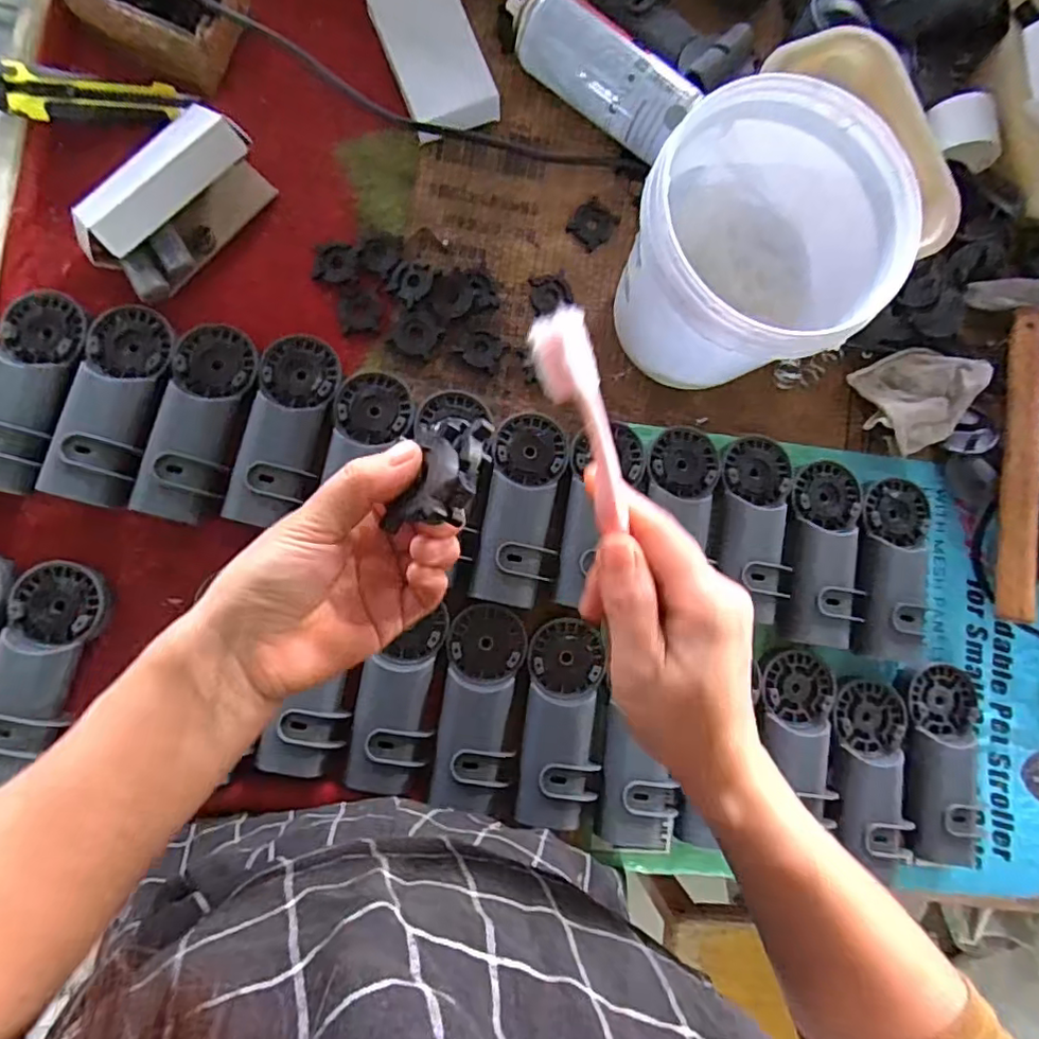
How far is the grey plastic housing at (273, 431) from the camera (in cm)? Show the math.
Opposite edges: (309, 336), (260, 528)
Real size ≈ 16.5 cm
Apparent size = sqrt((309 - 260)^2 + (528 - 336)^2) = 198 px
Focal length ≈ 620 px
Distance = focal length * real size / apparent size = 620 * 16.5 / 198 = 51.7 cm
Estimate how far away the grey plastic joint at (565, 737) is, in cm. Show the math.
Opposite edges: (573, 617), (555, 832)
Real size ≈ 17.4 cm
Apparent size = sqrt((573 - 555)^2 + (832 - 617)^2) = 216 px
Distance = focal length * real size / apparent size = 620 * 17.4 / 216 = 49.9 cm
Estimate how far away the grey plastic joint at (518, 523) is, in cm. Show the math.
Opposite edges: (539, 414), (502, 604)
Real size ≈ 16.1 cm
Apparent size = sqrt((539 - 502)^2 + (604 - 414)^2) = 194 px
Distance = focal length * real size / apparent size = 620 * 16.1 / 194 = 51.5 cm
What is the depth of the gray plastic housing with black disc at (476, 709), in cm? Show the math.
Opposite edges: (493, 603), (467, 811)
Real size ≈ 16.8 cm
Apparent size = sqrt((493 - 467)^2 + (811 - 603)^2) = 210 px
Distance = focal length * real size / apparent size = 620 * 16.8 / 210 = 49.6 cm
